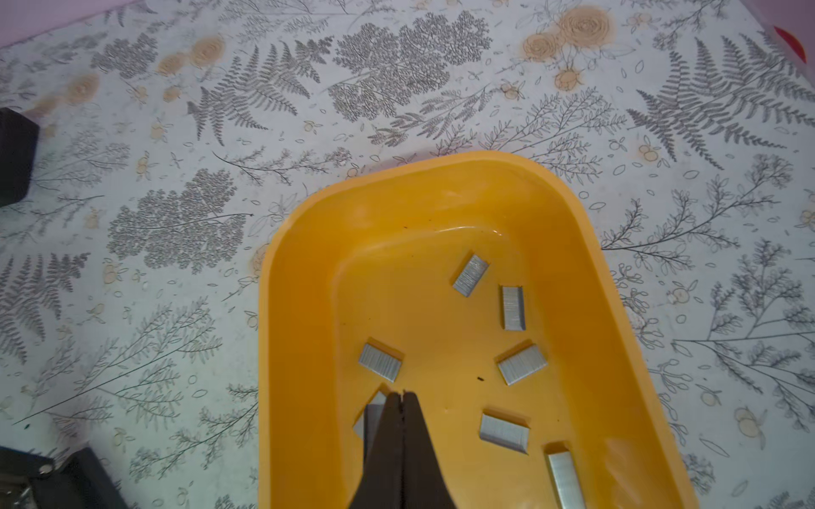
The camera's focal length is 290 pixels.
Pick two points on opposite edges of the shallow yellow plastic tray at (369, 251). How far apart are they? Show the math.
True size ~ 16.5 cm
Edge pixels: (259, 330), (630, 330)
Size in the image = 630 - 259 = 371 px
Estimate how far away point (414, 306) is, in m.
0.196
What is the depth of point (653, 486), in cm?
11.3
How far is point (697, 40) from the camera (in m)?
0.227
